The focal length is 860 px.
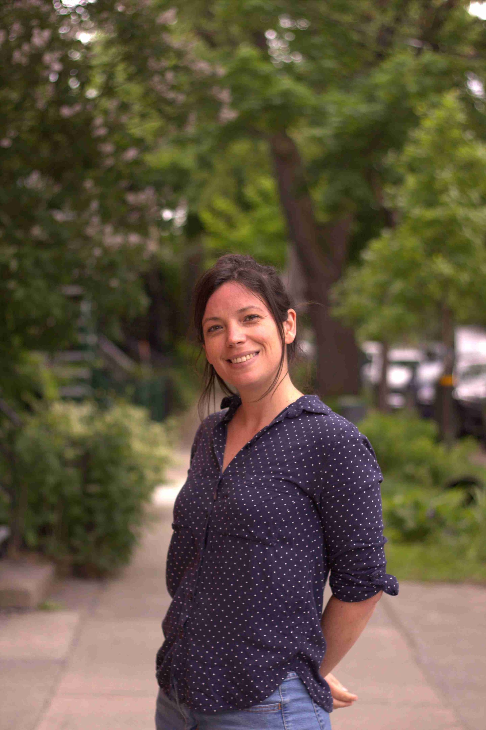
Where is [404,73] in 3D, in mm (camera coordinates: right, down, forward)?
(1992, -3597, 10555)

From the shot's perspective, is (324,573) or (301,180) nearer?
(324,573)

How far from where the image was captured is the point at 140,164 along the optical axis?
5.74 m

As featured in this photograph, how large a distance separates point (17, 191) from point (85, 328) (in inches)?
144

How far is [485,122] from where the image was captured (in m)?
10.8

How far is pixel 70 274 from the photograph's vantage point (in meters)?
5.59

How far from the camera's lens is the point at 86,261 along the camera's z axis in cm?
563

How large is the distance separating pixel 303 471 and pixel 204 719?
60 cm

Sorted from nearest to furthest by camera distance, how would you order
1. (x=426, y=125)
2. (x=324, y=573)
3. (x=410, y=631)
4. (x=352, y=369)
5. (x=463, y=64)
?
(x=324, y=573) < (x=410, y=631) < (x=426, y=125) < (x=463, y=64) < (x=352, y=369)

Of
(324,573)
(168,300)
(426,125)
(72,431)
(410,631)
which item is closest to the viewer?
(324,573)

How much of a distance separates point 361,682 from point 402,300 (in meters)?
5.68

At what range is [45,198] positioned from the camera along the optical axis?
5410mm

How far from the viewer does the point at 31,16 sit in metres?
5.28

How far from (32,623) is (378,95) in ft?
26.3

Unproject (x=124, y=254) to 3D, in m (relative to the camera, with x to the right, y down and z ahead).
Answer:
(-0.79, -0.74, 5.72)

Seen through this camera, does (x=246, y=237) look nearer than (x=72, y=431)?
No

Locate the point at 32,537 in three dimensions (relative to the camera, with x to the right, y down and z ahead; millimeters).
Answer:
(-1456, 1191, 5914)

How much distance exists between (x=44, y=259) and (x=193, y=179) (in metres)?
8.20

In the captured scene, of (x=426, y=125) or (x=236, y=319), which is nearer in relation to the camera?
(x=236, y=319)

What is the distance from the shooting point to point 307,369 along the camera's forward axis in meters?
2.38

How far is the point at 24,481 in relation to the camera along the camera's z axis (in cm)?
591

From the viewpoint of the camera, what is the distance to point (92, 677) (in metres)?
4.48

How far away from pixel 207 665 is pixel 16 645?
11.2 ft
